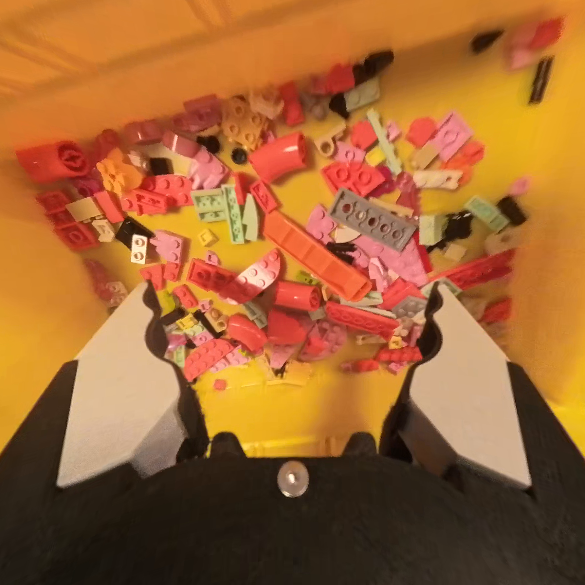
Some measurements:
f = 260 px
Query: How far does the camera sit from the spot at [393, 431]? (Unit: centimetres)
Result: The spot at [393, 431] sits about 14.5 cm away.
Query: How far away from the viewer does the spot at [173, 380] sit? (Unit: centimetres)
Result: 7.3 cm from the camera.
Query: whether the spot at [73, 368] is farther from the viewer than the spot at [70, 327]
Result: No.
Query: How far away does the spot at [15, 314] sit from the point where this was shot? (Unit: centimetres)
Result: It's 13.1 cm away.
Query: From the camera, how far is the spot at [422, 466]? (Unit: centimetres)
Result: 6.5 cm or so.
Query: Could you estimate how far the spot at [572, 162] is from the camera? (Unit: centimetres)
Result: The camera is 11.8 cm from the spot at [572, 162].
